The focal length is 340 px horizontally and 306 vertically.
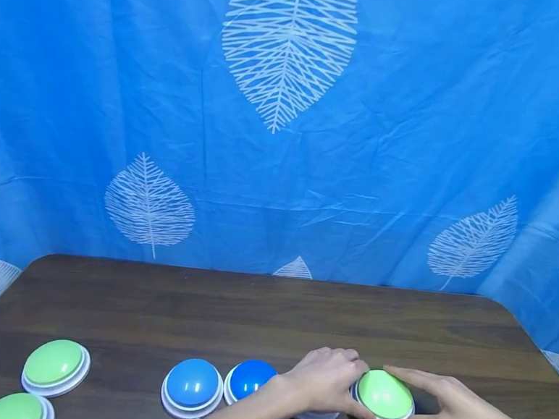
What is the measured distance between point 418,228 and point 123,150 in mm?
545

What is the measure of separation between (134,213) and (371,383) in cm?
49.2

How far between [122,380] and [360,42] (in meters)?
0.613

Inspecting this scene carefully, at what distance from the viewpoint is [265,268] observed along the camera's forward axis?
2.357 feet

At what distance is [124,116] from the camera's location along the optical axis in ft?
1.599

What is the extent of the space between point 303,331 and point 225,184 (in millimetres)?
312

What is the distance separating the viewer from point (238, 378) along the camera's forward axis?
48.6 cm

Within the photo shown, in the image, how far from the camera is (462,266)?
720mm

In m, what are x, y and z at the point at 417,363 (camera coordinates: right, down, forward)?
(0.233, 0.293, 0.593)

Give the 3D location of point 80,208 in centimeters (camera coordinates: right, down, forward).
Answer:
(-36.5, -0.2, 59.5)

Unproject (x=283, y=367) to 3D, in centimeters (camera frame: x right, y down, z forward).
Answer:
(0.5, 27.4, 52.6)

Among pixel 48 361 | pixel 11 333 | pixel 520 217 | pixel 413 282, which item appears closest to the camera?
pixel 48 361

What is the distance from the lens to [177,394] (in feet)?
1.498

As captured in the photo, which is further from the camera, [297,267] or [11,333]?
[297,267]

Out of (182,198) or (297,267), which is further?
(297,267)

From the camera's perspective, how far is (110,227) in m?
0.630

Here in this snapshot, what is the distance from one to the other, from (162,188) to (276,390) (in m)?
0.383

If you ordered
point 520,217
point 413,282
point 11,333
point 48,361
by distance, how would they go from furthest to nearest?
point 413,282, point 520,217, point 11,333, point 48,361

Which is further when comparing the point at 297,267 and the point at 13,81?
the point at 297,267

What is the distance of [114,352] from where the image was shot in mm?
508

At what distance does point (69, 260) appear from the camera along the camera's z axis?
0.670 meters

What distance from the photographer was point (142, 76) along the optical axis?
45.2 centimetres

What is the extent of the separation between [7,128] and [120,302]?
362 millimetres
